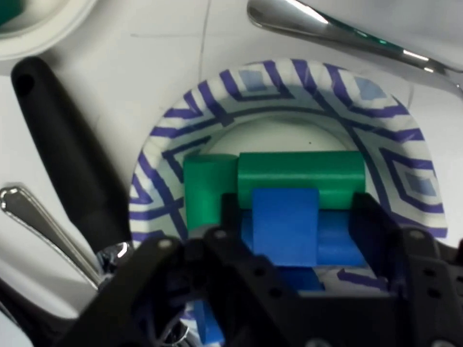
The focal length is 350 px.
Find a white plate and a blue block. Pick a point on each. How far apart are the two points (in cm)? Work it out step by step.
White plate: pixel (48, 20), depth: about 18.8 cm
Blue block: pixel (284, 206), depth: about 15.1 cm
Gap in the image plane: about 15.3 cm
Depth gap = 18.8 - 15.1 = 3.7 cm
Distance = sqrt(gap in the image plane^2 + depth gap^2) = sqrt(15.3^2 + 3.7^2) = 15.7 cm
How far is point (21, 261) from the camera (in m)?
0.235
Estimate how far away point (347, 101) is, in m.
0.151
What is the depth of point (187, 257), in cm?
11.8
